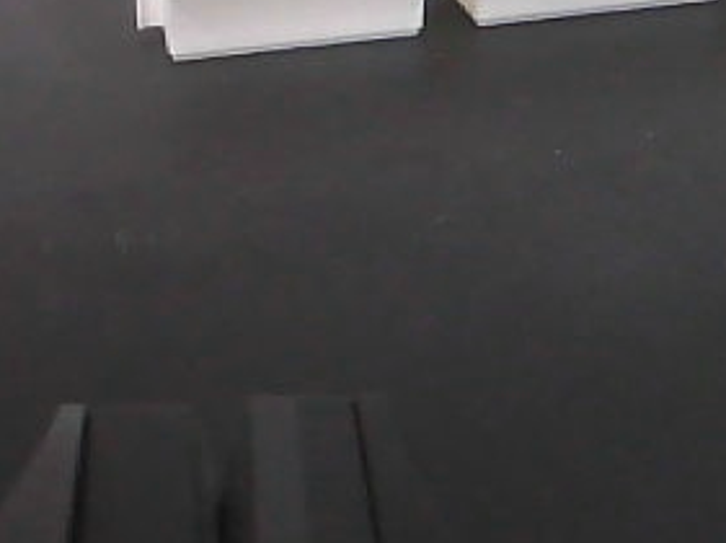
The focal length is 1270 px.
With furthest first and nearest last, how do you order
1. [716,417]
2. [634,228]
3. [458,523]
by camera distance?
[634,228] > [716,417] > [458,523]

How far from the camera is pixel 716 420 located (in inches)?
15.52

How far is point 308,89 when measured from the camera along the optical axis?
23.54 inches

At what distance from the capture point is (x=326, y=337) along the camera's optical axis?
0.429 m

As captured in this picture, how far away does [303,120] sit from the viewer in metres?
0.568

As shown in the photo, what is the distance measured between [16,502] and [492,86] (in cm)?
51.8

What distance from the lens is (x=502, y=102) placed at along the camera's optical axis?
581mm

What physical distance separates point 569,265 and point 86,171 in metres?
0.204

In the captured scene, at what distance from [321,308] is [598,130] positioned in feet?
0.582

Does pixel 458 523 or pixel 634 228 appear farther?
pixel 634 228

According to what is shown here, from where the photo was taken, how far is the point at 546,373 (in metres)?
0.412

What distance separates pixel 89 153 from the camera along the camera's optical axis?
0.544 metres

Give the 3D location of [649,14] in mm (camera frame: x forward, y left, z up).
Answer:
(668, -146, 132)

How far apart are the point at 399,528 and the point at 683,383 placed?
1.072ft

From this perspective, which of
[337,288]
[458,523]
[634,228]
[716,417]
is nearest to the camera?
[458,523]

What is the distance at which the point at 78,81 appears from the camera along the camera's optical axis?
61.0 cm

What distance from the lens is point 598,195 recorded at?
0.510 metres

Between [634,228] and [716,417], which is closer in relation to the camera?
[716,417]

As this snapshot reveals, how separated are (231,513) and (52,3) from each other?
652mm

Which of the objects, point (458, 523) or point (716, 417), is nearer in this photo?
point (458, 523)

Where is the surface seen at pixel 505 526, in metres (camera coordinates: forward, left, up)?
(0.355, -0.037, -0.068)

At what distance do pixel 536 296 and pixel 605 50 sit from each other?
22.1cm

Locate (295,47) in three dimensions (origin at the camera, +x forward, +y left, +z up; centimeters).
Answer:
(63.9, 3.3, 11.3)
